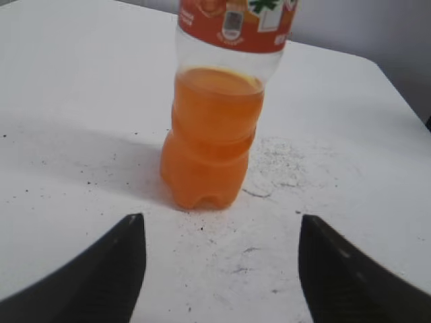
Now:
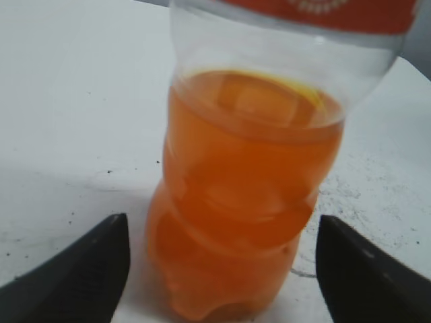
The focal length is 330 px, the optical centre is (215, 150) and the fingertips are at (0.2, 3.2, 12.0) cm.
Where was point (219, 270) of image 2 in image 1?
[199, 173]
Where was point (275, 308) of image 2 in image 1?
[234, 208]
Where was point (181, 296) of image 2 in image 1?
[180, 192]
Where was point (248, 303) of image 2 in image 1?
[218, 199]
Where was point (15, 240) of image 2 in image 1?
[84, 165]
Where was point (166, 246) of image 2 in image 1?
[171, 163]
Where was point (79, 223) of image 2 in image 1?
[119, 160]
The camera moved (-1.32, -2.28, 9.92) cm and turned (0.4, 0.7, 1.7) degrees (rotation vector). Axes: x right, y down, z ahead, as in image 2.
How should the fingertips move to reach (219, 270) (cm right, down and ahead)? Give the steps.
In image 1: (199, 173)
Lens distortion: small
With the camera's turn undone = (199, 173) rotated by (-0.4, -0.7, -1.7) degrees = (196, 176)
Disparity in y = 176 − 270 = -94 px
Pixels from centre = 176 − 150 = 26 px
Depth = (focal length × move down − pixels from centre × move ahead) / disparity = (330 × (-2.28) − 26 × 9.92) / (-94) = (-752.4 − 257.92) / (-94) = -1010.32 / (-94) = 10.7 cm
Right of the camera = (x − centre x) × depth / focal length = (219 − 215) × 10.7 / 330 = 0.1 cm
Down from the camera = (y − centre y) × depth / focal length = (270 − 150) × 10.7 / 330 = 3.9 cm
From the fingertips = (right, down, depth) − fingertips = (0.1, 3.9, 10.7) − (0.2, 3.2, 12.0) = (-0.1, 0.7, -1.3) cm
Between the fingers? yes
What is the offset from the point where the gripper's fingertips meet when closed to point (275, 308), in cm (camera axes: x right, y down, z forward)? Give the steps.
In image 1: (234, 208)
Lens distortion: small
With the camera's turn undone = (234, 208) rotated by (-0.4, -0.7, -1.7) degrees = (232, 210)
Disparity in y = 210 − 308 = -98 px
Pixels from centre = 210 − 150 = 60 px
Depth = (focal length × move down − pixels from centre × move ahead) / disparity = (330 × (-2.28) − 60 × 9.92) / (-98) = (-752.4 − 595.2) / (-98) = -1347.6 / (-98) = 13.8 cm
Right of the camera = (x − centre x) × depth / focal length = (275 − 215) × 13.8 / 330 = 2.5 cm
Down from the camera = (y − centre y) × depth / focal length = (308 − 150) × 13.8 / 330 = 6.6 cm
From the fingertips = (right, down, depth) − fingertips = (2.5, 6.6, 13.8) − (0.2, 3.2, 12.0) = (2.3, 3.4, 1.8) cm
Between the fingers? no
